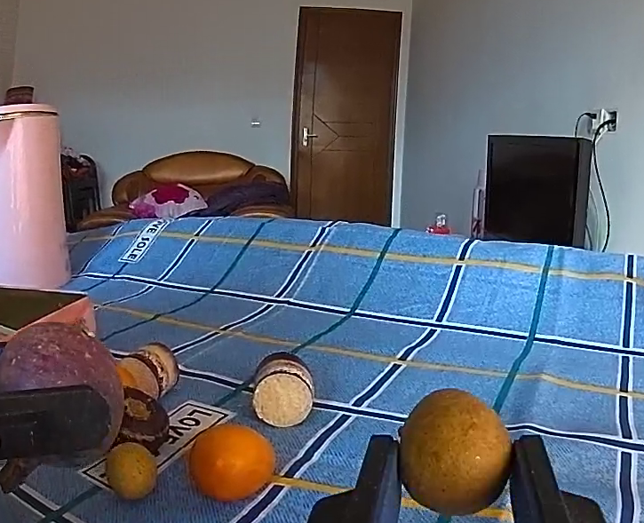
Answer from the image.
1. Which is closer: pixel <454, 137>, pixel <597, 43>?
pixel <597, 43>
2. Which is the more faraway one, pixel <638, 182> or pixel <155, 12>?
pixel <155, 12>
3. How far from pixel <597, 43> is pixel <155, 12> in m?
3.72 m
4. Pixel <638, 182> to pixel <454, 137>, how far in m?
1.90 m
5. Tell which is farther away: pixel <580, 267> or pixel <274, 64>.
pixel <274, 64>
6. Let me check the distance from pixel <274, 64> to pixel <580, 267>. Answer in m.
4.31 m
7. What's the range from the camera to pixel <603, 335> in m?
0.39 m
